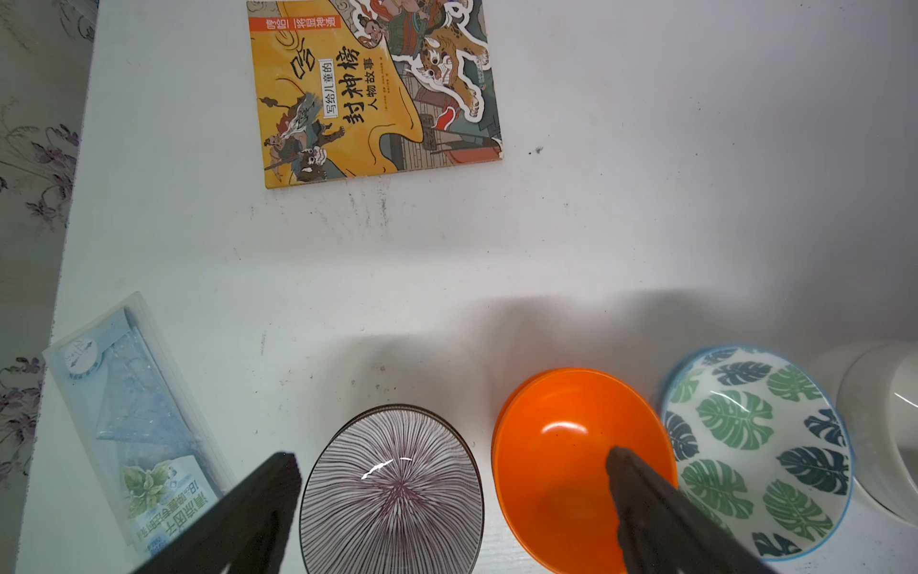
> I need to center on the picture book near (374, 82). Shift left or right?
left
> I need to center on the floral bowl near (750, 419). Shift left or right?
right
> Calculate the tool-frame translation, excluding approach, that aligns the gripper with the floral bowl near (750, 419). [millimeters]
right 229, down 112
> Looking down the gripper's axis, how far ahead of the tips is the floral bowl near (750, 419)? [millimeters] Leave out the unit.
114
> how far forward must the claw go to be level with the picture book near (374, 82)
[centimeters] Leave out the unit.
30.5
